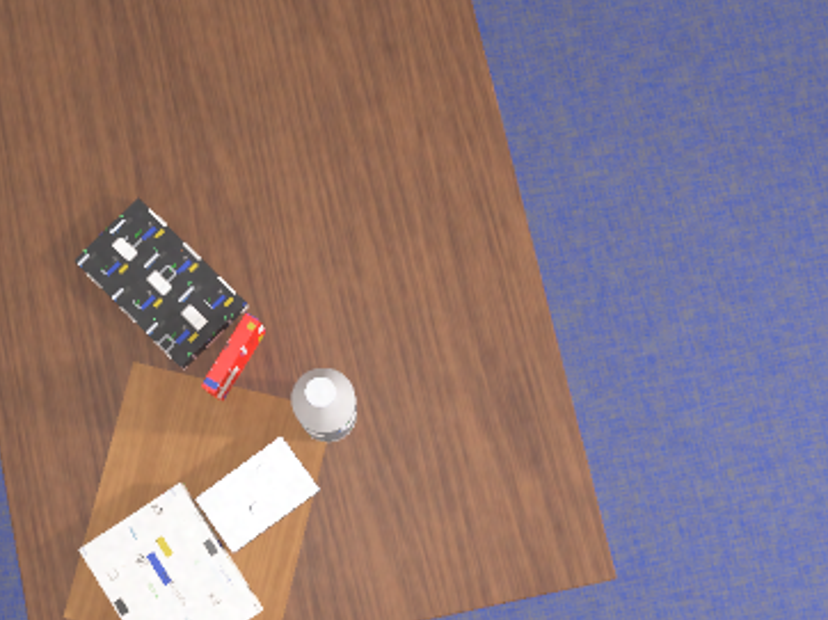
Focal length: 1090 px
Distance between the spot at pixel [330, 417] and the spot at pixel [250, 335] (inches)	6.5 in
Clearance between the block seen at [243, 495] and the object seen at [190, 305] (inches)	5.4 in
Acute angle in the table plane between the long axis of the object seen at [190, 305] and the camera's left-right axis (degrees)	44°
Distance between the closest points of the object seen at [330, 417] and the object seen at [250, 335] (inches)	3.2 in
